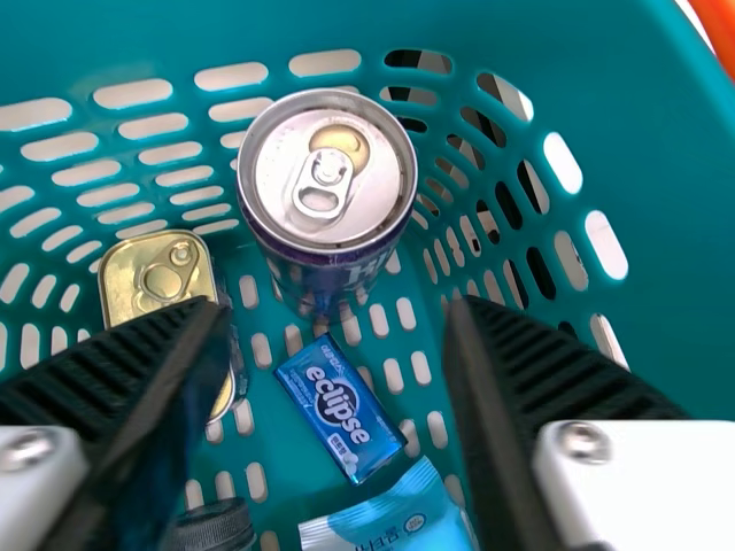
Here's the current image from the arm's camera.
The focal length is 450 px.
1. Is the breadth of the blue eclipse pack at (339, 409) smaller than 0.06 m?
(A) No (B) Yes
B
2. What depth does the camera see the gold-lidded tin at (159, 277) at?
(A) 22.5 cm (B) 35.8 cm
A
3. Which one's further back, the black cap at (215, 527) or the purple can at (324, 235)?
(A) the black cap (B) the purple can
A
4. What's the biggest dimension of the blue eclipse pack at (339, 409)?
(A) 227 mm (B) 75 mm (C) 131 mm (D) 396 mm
B
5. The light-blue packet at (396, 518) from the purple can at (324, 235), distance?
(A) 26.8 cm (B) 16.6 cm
B
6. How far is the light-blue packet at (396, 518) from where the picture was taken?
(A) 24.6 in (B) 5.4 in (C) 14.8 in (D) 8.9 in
D
